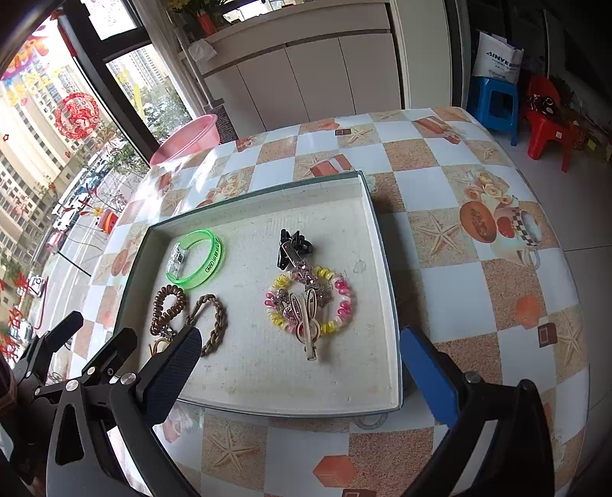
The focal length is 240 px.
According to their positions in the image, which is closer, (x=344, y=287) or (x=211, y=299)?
(x=344, y=287)

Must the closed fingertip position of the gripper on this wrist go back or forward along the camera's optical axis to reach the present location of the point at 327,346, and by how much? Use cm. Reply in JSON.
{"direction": "forward", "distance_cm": 4.4}

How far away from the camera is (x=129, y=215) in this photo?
0.382m

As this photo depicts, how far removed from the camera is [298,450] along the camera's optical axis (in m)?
0.136

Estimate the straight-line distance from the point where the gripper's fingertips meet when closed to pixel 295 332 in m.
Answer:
0.051

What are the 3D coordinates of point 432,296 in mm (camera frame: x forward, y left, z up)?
(170, -109, -29)

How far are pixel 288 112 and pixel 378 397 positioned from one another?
1489 mm

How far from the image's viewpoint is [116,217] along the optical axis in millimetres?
822

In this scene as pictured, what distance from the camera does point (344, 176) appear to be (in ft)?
0.734

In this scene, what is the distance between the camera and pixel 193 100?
1089mm

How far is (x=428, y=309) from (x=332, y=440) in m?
0.126

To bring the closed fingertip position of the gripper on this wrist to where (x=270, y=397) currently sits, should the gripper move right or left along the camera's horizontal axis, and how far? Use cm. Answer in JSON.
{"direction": "left", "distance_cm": 2.4}

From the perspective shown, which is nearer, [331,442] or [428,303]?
[331,442]

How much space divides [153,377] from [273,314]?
0.132 m

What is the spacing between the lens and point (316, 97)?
3.680 feet

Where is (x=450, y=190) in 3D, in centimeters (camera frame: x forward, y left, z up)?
(21.3, -16.7, 7.9)

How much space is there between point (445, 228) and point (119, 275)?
449mm

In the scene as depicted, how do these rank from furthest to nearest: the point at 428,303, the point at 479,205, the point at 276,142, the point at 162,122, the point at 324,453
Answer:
1. the point at 162,122
2. the point at 276,142
3. the point at 479,205
4. the point at 428,303
5. the point at 324,453

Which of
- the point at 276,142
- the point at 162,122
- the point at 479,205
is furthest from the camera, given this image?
the point at 162,122

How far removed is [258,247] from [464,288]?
203 mm

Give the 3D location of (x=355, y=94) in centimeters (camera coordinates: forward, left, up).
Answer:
(107.4, -31.7, 95.8)

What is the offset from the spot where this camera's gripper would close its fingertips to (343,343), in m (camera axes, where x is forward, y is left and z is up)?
(0.042, -0.032, -0.027)

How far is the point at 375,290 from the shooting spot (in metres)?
0.186

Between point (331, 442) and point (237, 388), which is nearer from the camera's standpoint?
point (331, 442)

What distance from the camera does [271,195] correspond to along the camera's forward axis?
0.809 ft

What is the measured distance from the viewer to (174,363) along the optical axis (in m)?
0.073

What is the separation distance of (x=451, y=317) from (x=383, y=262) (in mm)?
75
